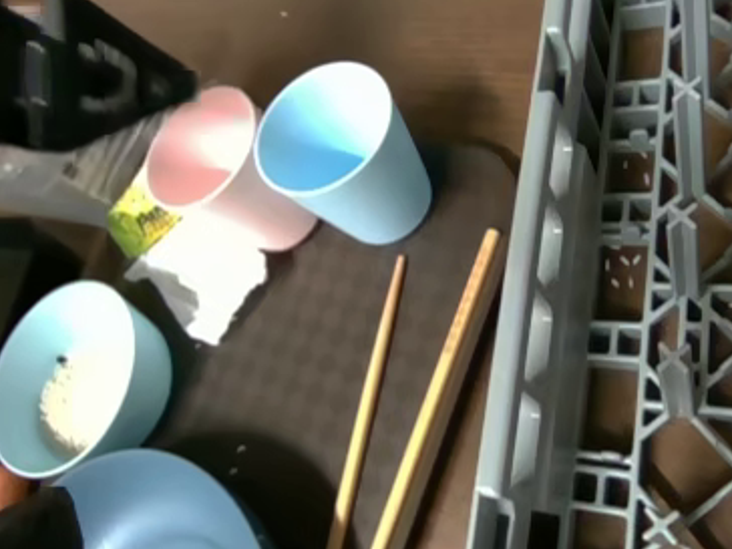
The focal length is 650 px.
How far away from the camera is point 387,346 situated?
35.7 centimetres

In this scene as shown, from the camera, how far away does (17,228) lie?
0.532 m

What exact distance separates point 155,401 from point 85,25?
214mm

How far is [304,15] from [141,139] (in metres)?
0.154

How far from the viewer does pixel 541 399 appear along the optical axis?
9.78 inches

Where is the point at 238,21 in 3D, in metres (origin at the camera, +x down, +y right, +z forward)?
(-0.203, -0.101, 0.541)

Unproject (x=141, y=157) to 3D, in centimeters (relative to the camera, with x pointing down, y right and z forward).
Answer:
(-8.6, -16.5, 50.5)

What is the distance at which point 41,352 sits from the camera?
0.448m

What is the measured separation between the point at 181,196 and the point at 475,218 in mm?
165

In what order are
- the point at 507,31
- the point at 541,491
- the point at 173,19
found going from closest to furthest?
1. the point at 541,491
2. the point at 507,31
3. the point at 173,19

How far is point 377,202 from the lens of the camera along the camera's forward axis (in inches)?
13.20

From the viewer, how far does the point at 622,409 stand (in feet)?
0.935

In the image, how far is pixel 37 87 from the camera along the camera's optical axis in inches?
10.91

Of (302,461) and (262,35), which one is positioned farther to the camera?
(262,35)

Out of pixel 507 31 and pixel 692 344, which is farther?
pixel 507 31

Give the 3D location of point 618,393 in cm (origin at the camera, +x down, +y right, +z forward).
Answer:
(5.4, 11.6, 28.9)

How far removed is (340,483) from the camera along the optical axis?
0.338 metres

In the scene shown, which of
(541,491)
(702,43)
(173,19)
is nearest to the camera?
(541,491)

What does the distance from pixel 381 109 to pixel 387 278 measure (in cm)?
9.4

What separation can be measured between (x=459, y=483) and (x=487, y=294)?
9.8 cm

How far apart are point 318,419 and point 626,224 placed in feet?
0.631

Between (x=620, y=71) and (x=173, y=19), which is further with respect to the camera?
(x=173, y=19)

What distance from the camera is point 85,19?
0.284 meters
